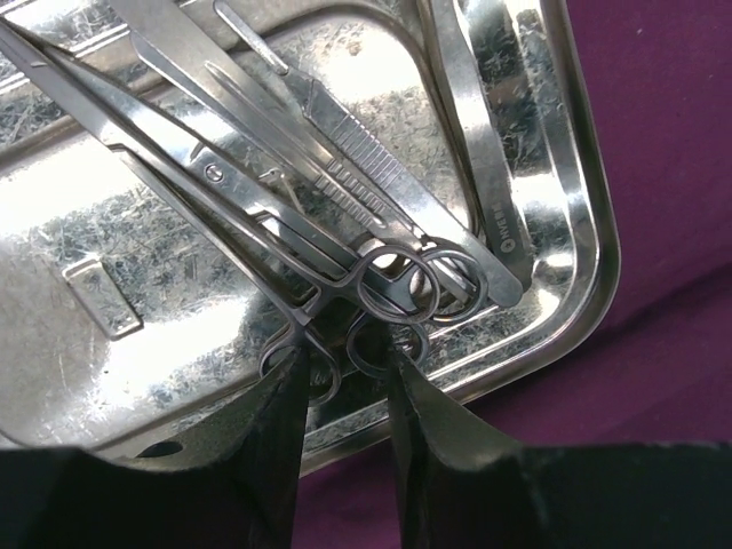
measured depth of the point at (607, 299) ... 15 centimeters.
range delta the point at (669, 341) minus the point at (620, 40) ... 3 centimeters.
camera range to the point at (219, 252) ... 13 centimeters.
